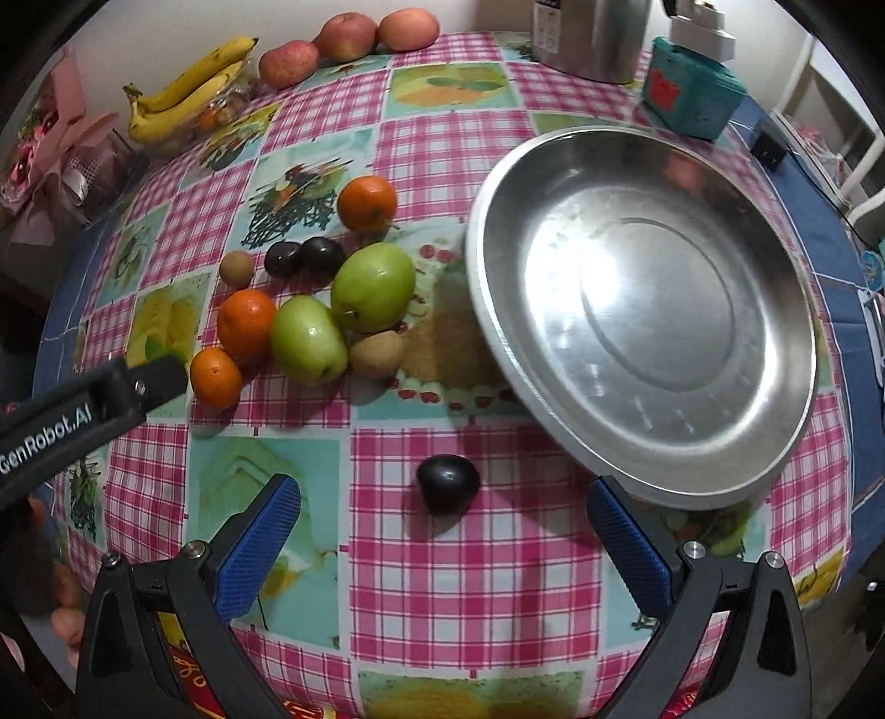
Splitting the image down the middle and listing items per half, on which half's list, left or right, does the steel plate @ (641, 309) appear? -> Right.
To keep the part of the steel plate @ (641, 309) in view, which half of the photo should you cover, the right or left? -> Left.
